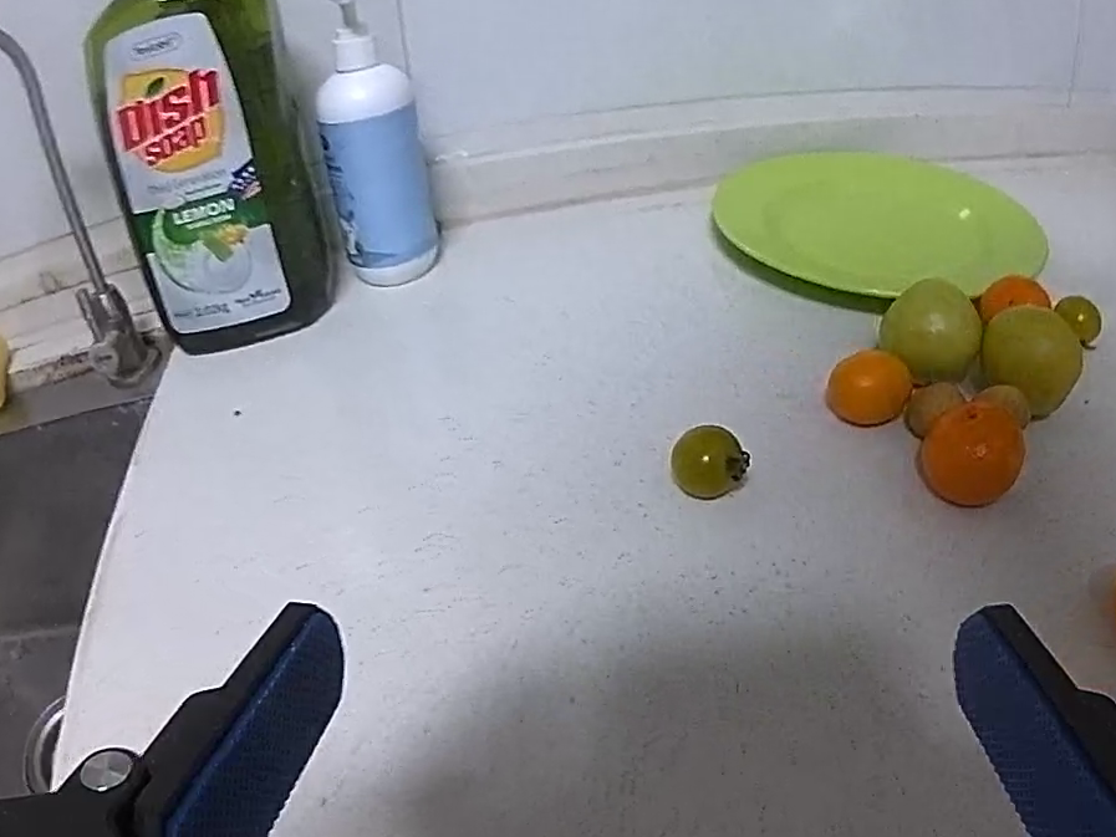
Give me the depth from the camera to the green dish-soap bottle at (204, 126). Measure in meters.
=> roughly 0.332 m
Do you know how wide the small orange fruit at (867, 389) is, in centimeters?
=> roughly 3.7 cm
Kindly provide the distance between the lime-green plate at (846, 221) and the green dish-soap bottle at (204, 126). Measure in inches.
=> roughly 15.7 in
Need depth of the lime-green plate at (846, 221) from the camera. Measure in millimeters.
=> roughly 495 mm
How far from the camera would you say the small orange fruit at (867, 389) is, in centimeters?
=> roughly 32.4 cm
